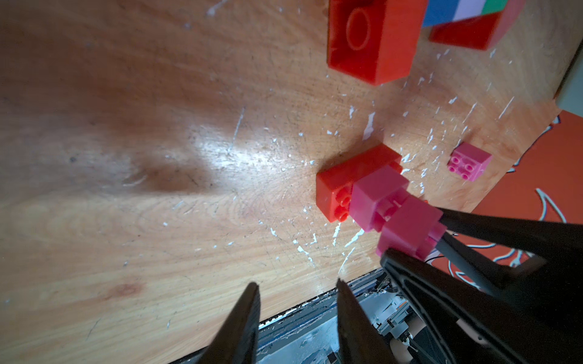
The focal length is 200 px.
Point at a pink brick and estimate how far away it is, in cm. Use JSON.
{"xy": [468, 163], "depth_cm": 23.2}
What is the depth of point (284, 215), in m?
0.15
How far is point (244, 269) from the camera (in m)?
0.16
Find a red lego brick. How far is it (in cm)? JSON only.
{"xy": [373, 29], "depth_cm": 7.2}
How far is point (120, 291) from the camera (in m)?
0.11
